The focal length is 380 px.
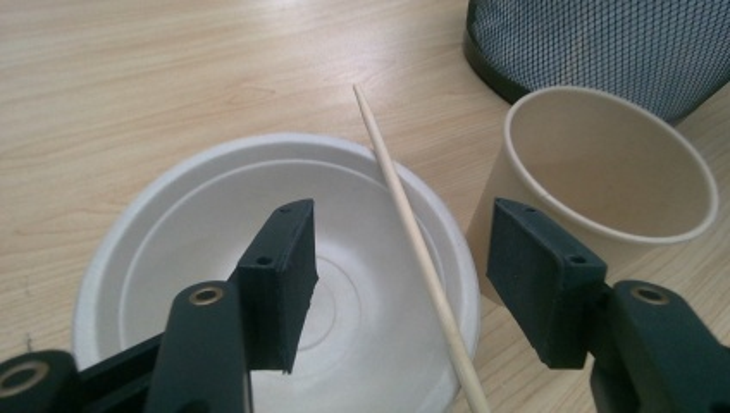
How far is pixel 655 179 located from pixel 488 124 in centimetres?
13.2

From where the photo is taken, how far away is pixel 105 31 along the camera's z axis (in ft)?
0.919

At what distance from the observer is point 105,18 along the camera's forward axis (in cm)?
29.0

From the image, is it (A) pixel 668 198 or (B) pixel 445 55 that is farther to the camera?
(B) pixel 445 55

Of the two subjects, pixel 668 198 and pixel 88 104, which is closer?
pixel 668 198

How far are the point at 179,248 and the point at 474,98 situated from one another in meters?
0.227

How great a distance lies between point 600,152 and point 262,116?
7.60 inches

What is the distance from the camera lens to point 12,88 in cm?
23.4

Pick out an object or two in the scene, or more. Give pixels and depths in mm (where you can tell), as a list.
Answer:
- white bowl (174, 226): 153 mm
- paper cup (605, 172): 166 mm
- wooden skewer (420, 252)

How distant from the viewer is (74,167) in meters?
0.205

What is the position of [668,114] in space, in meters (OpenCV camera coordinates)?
(0.211, -0.064, 0.257)

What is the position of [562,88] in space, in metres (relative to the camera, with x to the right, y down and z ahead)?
(0.080, -0.048, 0.152)

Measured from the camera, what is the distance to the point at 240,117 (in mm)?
242

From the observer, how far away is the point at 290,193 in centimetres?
17.8

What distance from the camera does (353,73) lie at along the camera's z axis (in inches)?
11.20

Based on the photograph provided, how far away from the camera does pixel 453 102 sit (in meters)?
0.277

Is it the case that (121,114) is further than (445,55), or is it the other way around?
(445,55)

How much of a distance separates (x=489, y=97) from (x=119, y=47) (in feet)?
0.912
